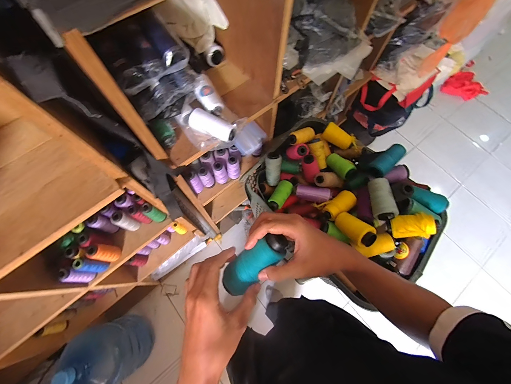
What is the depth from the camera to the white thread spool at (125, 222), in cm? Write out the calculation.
Opposite edges: (112, 213), (137, 230)
Real size across the view ≈ 9.5 cm
Size in the image = √((137 - 112)² + (230 - 213)²) = 30 px
Focal length ≈ 220 px
Distance from the camera = focal length · real size / size in the image = 220 · 9.5 / 30 = 69.7 cm
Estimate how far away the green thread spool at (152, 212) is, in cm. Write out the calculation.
Opposite edges: (141, 206), (164, 220)
Real size across the view ≈ 9.0 cm
Size in the image = √((164 - 141)² + (220 - 206)²) = 27 px
Distance from the camera = focal length · real size / size in the image = 220 · 9.0 / 27 = 73.3 cm
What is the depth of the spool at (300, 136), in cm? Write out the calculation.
Opposite edges: (289, 140), (314, 131)
Real size across the view ≈ 9.5 cm
Size in the image = √((314 - 289)² + (140 - 131)²) = 27 px
Distance from the camera = focal length · real size / size in the image = 220 · 9.5 / 27 = 77.4 cm
